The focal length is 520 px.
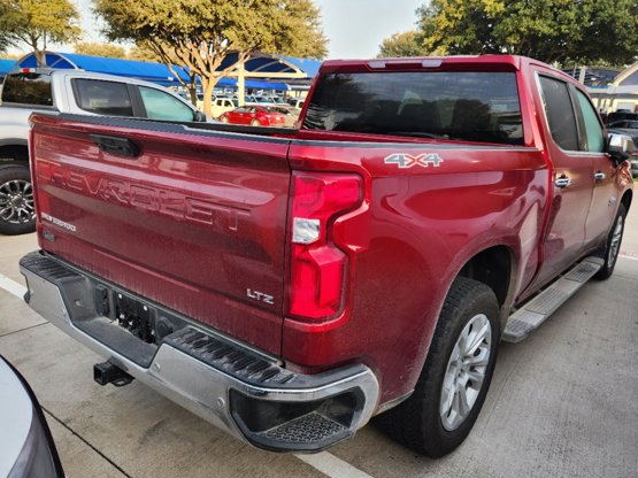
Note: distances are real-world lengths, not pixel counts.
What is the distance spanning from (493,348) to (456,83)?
5.26 ft

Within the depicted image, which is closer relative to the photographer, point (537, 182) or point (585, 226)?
point (537, 182)

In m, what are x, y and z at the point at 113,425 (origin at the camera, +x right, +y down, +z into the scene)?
(-1.06, 0.97, 2.66)

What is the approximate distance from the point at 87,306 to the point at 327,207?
1.52 m

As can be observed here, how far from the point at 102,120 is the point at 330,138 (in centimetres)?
131

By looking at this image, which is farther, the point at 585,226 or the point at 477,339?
the point at 585,226

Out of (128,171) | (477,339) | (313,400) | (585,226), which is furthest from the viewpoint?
(585,226)

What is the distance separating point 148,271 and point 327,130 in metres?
1.91

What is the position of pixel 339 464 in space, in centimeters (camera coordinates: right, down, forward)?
(10, 107, 246)

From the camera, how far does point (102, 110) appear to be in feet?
21.6

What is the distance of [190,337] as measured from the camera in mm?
1958

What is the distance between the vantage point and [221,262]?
6.14ft

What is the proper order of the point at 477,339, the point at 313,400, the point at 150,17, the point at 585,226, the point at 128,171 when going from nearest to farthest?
the point at 313,400
the point at 128,171
the point at 477,339
the point at 585,226
the point at 150,17

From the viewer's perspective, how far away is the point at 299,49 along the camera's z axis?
2333cm

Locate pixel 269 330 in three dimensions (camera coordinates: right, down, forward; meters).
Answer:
(-0.17, 0.31, 1.79)

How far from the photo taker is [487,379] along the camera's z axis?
8.91 ft

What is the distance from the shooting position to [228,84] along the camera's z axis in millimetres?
56942

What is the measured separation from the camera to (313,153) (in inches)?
63.3

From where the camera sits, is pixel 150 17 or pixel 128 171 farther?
pixel 150 17

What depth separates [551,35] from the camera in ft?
76.7

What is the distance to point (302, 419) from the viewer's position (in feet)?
6.01

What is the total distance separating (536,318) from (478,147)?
4.93ft

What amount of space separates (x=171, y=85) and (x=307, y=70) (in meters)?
16.5
